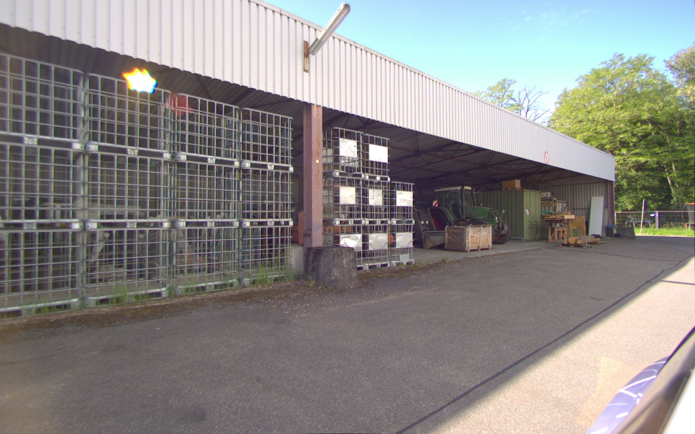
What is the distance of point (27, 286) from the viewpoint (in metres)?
6.26

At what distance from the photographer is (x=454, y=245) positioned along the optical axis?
14.4 metres

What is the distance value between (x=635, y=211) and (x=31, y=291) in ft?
145

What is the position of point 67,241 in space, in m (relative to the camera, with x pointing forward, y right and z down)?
(6.01, -4.60, 0.47)

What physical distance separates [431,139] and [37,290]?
16492 mm

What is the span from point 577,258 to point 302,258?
379 inches

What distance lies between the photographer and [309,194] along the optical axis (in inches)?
335

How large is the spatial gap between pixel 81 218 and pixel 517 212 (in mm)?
20314

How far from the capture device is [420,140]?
18.5 meters

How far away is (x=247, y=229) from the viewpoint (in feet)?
28.4

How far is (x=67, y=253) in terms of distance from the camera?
5.49 metres

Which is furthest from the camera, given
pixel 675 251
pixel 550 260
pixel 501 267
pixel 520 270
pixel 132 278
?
pixel 675 251

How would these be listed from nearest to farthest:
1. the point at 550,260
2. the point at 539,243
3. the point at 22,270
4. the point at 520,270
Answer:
the point at 22,270 < the point at 520,270 < the point at 550,260 < the point at 539,243

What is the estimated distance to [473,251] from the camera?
14.1m

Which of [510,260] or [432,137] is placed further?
[432,137]

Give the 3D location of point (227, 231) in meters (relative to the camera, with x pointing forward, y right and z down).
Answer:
(8.27, -2.65, 0.42)

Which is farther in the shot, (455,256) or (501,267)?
(455,256)

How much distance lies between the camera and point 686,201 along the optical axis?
34.1 meters

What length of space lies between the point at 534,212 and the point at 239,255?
1822cm

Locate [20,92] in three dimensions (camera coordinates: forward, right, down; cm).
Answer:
(528, -475, -171)

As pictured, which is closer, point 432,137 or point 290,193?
point 290,193

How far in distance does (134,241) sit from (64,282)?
1.24 meters

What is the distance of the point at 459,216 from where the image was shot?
19.3 meters
